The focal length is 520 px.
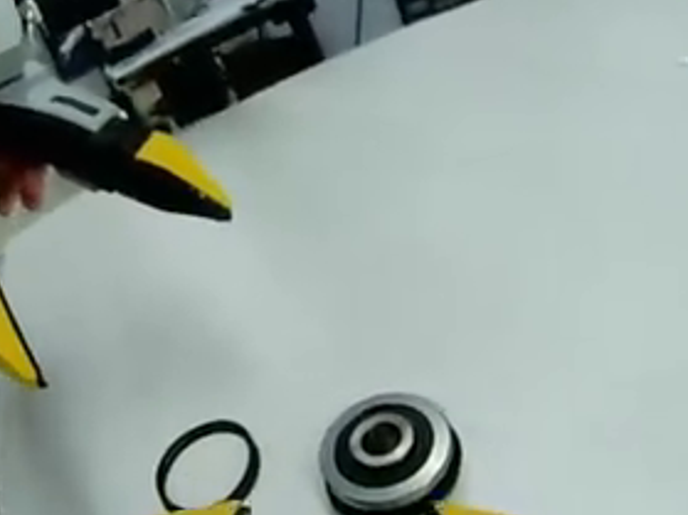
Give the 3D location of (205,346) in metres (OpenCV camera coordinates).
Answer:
(-0.068, 0.044, 0.250)

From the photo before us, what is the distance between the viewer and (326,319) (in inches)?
9.46

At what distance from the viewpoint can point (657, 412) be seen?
0.147 meters

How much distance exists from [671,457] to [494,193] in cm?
18.3

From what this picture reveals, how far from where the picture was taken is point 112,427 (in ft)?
0.716

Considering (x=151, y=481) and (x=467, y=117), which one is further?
(x=467, y=117)

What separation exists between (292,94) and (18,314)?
37.8 cm

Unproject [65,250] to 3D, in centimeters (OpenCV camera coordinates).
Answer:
(-24.5, -0.6, 41.4)

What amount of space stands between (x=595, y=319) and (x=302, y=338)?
127 mm

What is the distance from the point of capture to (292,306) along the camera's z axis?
10.07 inches

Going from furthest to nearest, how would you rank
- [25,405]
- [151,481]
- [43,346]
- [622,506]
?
1. [43,346]
2. [25,405]
3. [151,481]
4. [622,506]

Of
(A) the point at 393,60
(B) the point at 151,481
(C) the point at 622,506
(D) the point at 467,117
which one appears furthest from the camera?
(A) the point at 393,60

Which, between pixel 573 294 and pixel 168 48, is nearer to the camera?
pixel 573 294

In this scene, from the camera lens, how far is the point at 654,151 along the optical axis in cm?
27.1

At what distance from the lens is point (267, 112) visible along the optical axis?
1.794ft

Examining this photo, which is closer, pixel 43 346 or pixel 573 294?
pixel 573 294

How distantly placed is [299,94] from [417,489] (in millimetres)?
499

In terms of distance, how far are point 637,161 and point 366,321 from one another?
0.187 m

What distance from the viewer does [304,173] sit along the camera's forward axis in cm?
38.2

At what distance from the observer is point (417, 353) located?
20.6 cm

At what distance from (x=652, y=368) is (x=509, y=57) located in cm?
40.1

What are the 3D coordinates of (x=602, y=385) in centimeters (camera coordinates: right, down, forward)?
(9.1, 4.6, 16.4)

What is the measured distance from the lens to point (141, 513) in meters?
0.174
